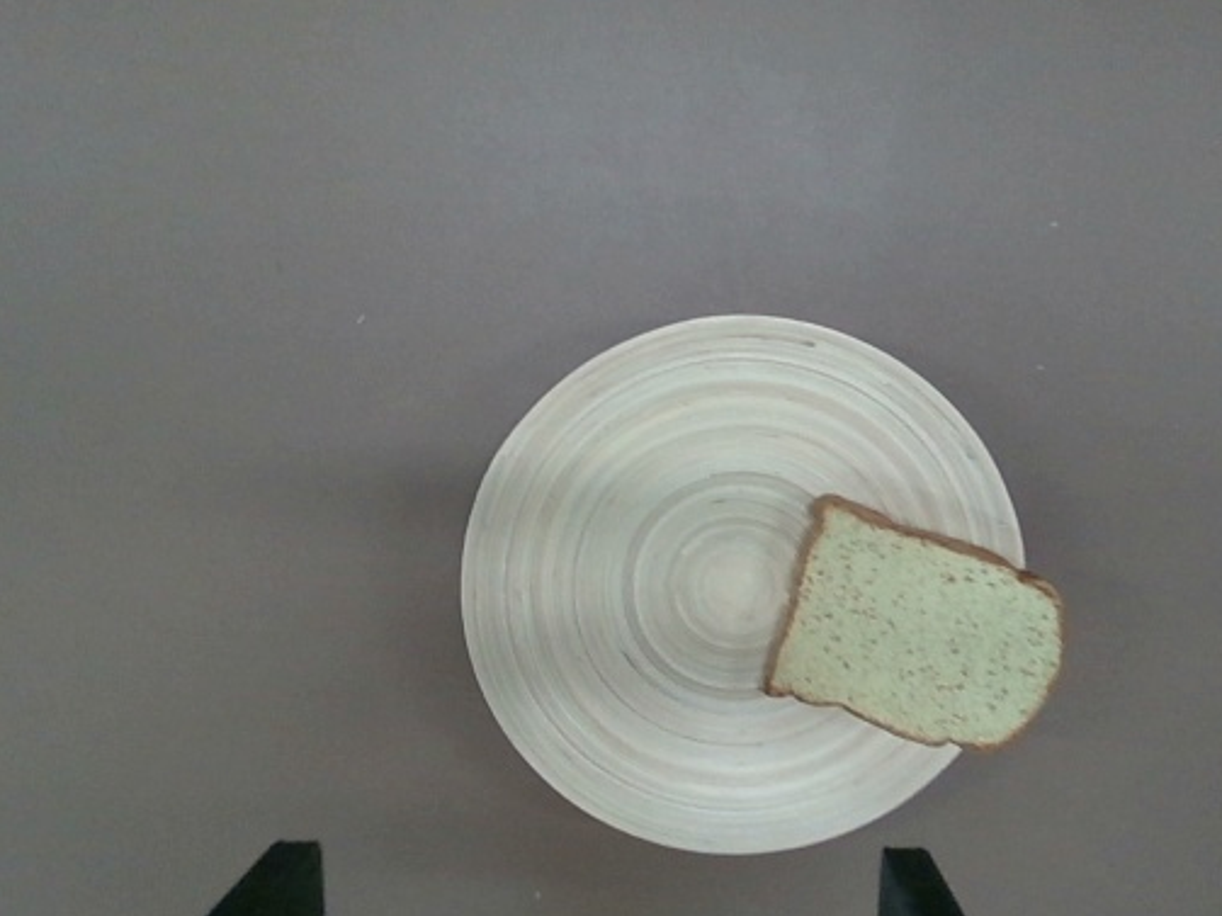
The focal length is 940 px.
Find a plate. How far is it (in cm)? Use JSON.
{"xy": [640, 521], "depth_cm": 51.8}
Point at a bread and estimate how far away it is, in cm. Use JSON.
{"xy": [914, 632], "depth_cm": 49.7}
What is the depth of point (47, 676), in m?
0.554
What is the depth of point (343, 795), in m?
0.572
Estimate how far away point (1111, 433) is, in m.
0.521
